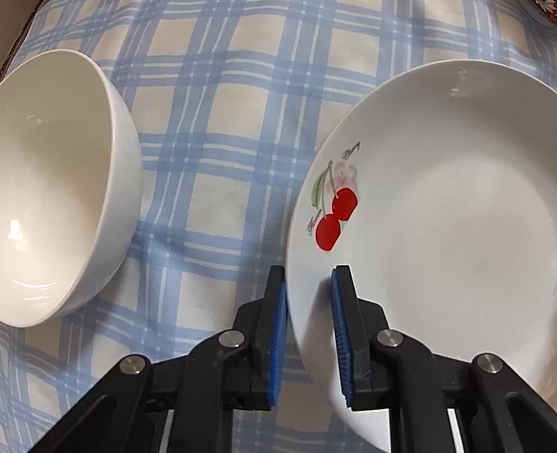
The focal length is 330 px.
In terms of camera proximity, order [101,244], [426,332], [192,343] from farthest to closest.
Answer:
[192,343]
[426,332]
[101,244]

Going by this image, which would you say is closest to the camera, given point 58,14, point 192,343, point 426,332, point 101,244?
point 101,244

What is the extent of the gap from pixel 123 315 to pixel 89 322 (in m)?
0.028

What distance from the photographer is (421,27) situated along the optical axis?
162 millimetres

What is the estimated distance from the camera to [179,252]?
163 mm

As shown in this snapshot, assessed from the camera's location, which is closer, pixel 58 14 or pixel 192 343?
pixel 192 343

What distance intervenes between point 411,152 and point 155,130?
13.8cm

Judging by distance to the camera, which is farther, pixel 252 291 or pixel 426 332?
pixel 252 291

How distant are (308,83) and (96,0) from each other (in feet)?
0.703

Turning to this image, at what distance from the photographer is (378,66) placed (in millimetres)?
165

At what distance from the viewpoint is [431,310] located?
13.7 cm

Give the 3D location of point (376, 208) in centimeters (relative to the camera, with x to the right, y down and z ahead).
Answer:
(4.3, -0.8, 14.1)

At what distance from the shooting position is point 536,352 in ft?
0.422

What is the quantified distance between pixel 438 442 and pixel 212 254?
134mm

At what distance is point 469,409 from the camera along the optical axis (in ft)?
0.196

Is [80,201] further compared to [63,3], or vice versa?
[63,3]

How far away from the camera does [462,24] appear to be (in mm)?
157

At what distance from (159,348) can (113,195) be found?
89mm

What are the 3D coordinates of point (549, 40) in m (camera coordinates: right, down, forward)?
(0.206, -0.138, 0.153)

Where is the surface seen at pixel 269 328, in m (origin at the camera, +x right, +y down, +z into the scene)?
(-0.003, 0.028, 0.086)

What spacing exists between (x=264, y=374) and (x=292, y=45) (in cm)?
16.7

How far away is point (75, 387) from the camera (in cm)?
15.9

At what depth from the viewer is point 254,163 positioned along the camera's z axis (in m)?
0.163
